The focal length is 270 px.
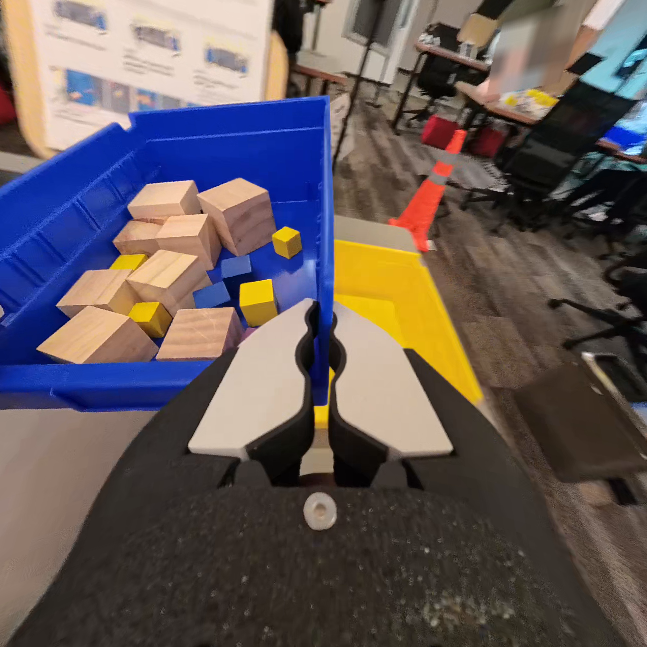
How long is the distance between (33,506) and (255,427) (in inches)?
13.91

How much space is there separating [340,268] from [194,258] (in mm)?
321

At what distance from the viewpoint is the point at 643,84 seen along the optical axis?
3929mm

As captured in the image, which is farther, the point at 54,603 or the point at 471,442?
the point at 471,442

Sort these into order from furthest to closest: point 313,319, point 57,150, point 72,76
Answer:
point 57,150
point 72,76
point 313,319

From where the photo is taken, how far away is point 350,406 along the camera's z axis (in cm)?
7.4

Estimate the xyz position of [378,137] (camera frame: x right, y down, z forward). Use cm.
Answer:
(70.0, -234.2, 342.7)

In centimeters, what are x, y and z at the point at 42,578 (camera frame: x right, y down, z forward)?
(-24.1, 21.9, 23.3)

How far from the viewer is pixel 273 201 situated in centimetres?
33.6

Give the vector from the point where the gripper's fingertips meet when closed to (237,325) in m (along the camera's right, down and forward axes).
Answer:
(-0.059, 0.011, 0.044)

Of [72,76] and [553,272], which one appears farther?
[553,272]

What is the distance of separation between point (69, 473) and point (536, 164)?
3.095 meters

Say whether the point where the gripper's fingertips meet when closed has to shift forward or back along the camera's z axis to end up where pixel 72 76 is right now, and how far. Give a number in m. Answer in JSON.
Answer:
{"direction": "forward", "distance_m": 0.220}

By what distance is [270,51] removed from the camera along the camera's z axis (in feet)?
1.277

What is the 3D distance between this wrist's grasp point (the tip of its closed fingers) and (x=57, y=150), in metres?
0.509

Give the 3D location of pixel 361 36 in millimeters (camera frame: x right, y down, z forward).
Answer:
(178, -1335, 1261)

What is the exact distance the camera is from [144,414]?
0.328 m

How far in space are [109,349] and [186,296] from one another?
0.213ft

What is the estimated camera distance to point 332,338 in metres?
0.100

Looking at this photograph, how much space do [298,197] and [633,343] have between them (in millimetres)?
2247

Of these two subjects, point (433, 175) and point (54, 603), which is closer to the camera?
point (54, 603)

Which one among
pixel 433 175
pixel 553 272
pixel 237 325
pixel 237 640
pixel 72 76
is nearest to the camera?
pixel 237 640

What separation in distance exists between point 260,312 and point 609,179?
390.7cm

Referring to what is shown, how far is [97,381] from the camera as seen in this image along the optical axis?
0.132m

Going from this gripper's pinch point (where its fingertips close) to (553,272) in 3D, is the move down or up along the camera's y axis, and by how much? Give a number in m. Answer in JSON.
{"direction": "up", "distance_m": 0.419}

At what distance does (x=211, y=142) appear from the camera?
296mm

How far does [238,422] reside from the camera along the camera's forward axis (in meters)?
0.069
